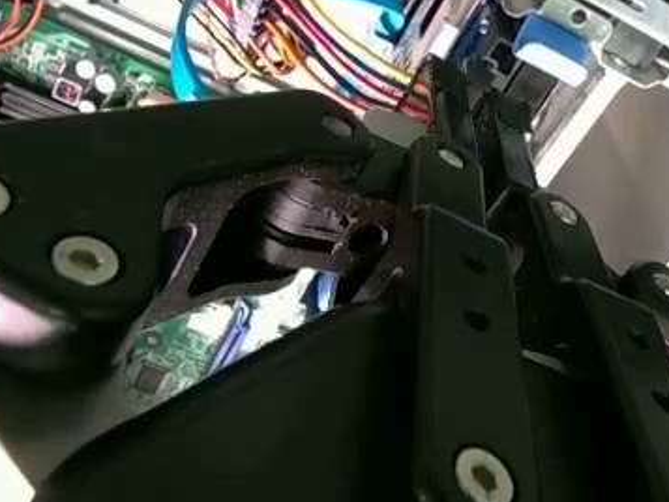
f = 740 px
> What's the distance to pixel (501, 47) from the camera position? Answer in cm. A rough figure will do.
I'd say 17 centimetres.
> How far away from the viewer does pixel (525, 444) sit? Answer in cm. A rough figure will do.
Roughly 7 centimetres from the viewpoint.
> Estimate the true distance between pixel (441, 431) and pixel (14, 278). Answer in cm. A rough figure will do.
Approximately 4 centimetres.
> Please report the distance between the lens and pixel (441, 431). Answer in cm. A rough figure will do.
7 centimetres.
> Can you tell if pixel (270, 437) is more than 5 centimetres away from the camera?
Yes
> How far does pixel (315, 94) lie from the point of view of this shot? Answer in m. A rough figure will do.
Maybe 0.12 metres.
